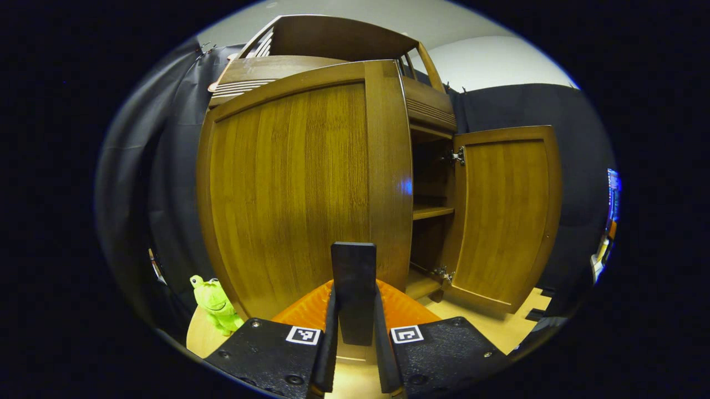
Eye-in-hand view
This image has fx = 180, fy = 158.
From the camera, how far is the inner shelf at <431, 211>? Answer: around 37.2 cm
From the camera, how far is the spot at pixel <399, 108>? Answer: around 13.6 cm
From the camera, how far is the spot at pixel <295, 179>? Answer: around 14.7 cm
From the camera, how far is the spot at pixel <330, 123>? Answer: around 14.2 cm
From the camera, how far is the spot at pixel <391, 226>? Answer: around 14.6 cm
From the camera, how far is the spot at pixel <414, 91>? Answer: around 30.5 cm
